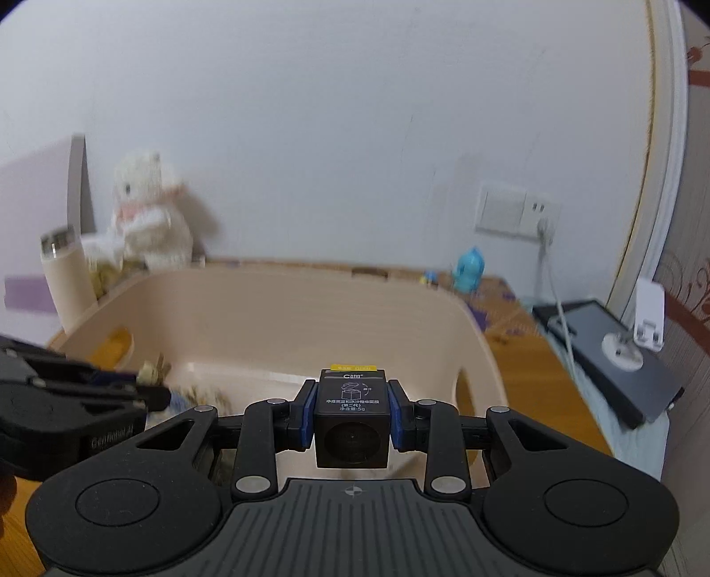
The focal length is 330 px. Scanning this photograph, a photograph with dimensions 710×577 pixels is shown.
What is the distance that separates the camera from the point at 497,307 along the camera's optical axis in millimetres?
506

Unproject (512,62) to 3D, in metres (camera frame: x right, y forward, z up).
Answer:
(0.274, 0.397, 0.426)

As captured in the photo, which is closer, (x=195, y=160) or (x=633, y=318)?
(x=195, y=160)

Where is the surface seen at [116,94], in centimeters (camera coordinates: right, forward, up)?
(-45.5, 41.2, 42.0)

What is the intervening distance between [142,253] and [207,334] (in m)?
0.254

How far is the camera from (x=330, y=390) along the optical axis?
0.123 m

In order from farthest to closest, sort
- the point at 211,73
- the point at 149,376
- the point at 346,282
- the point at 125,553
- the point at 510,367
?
the point at 211,73
the point at 510,367
the point at 346,282
the point at 149,376
the point at 125,553

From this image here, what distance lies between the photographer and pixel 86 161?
1.571 ft

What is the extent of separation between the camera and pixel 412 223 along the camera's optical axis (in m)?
0.566

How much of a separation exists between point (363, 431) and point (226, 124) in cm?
55.5

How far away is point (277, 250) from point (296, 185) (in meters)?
0.129

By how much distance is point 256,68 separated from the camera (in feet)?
1.380

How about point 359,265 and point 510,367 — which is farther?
point 359,265

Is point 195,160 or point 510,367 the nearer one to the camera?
point 510,367

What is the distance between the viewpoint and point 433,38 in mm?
390

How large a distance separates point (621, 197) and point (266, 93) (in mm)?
729

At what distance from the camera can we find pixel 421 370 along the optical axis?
0.301 metres

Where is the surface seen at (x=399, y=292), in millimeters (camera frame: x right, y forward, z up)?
(40, 279, 16)

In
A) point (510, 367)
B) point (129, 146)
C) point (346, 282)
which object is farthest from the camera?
point (129, 146)

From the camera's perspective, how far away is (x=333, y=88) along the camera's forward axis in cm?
44.5

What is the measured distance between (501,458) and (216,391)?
0.293 metres

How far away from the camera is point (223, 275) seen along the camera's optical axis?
0.941 feet

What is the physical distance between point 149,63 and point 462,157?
60.1 cm
